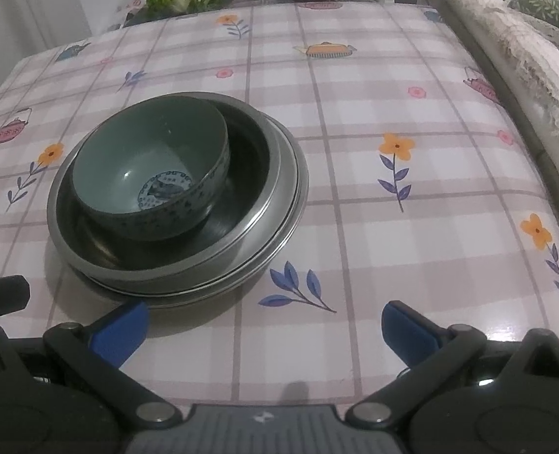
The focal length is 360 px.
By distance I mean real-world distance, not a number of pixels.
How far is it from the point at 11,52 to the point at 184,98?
167.0 centimetres

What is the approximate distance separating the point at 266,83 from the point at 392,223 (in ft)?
0.73

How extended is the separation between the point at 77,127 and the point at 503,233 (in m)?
0.46

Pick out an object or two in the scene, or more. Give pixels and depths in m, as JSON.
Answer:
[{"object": "green ceramic bowl", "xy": [153, 176], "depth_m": 0.286}]

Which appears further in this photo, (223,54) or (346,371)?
(223,54)

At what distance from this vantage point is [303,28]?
483 mm

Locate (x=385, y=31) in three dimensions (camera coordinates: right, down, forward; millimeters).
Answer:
(158, -284, 468)

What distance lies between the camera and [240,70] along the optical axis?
0.42 meters

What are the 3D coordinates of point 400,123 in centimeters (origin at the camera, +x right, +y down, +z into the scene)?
(11.9, -10.0, 33.8)

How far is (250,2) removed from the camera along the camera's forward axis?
2.306 ft

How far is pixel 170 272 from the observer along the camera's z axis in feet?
0.63

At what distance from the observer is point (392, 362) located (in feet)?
0.69

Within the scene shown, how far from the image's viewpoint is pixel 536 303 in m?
0.22

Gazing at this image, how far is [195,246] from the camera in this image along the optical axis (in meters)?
0.23

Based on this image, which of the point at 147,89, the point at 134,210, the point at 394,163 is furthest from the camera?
the point at 147,89

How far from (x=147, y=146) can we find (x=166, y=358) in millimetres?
169

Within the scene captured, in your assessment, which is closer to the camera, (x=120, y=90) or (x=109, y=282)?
(x=109, y=282)

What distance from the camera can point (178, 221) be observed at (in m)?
0.22
